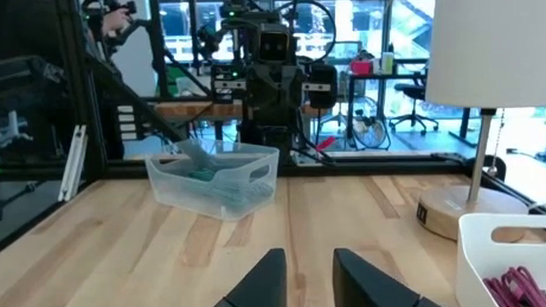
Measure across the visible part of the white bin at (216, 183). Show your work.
True size ≈ 20.5 cm
Edge pixels: (148, 171), (275, 186)
Size in the image = √((275 − 148)² + (186 − 171)²) = 128 px
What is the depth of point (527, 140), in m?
3.94
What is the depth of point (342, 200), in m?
0.64
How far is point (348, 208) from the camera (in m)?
0.61
